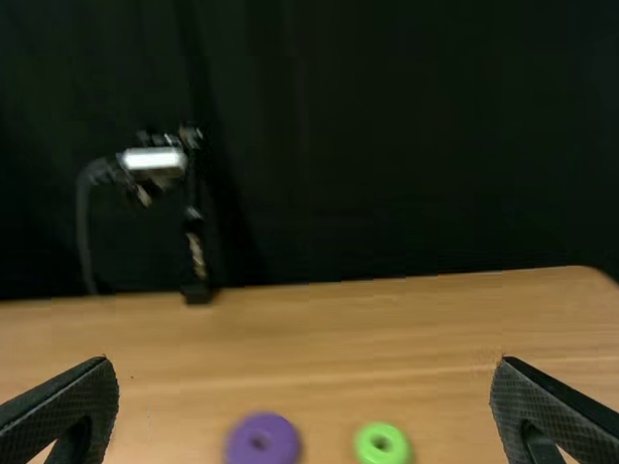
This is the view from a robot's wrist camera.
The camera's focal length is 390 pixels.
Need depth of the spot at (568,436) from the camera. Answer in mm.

I'd say 68 mm.

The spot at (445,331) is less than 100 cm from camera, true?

yes

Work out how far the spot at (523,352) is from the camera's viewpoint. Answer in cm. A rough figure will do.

52 cm.

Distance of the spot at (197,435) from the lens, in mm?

Around 437 mm.

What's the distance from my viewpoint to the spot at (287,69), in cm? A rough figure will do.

The spot at (287,69) sits about 69 cm away.

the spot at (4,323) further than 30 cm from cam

yes

